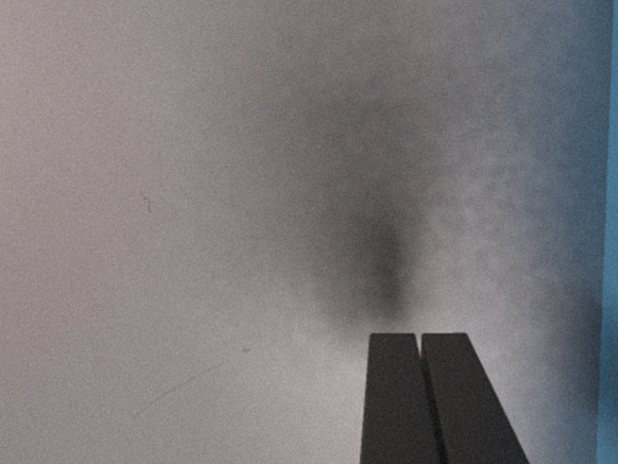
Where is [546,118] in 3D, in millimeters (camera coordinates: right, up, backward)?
(43, 21, -122)

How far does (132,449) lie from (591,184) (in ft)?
0.353

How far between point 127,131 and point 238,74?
0.90 inches

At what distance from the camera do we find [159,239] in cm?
13.2

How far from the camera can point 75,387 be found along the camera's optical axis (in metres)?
0.141

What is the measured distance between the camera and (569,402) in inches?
5.39

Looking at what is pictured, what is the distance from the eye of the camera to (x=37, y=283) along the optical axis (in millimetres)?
135

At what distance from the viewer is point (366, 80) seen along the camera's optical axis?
122 millimetres

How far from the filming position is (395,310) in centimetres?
13.3

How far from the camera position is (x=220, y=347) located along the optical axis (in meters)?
0.137

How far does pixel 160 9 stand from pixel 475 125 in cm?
5.9

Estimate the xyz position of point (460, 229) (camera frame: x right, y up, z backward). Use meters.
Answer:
(0.029, 0.000, -0.128)

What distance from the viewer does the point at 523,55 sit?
4.70 inches

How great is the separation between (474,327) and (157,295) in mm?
63

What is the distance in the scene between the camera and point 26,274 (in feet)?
0.443

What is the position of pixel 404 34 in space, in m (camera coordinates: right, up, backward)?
(0.017, 0.035, -0.119)
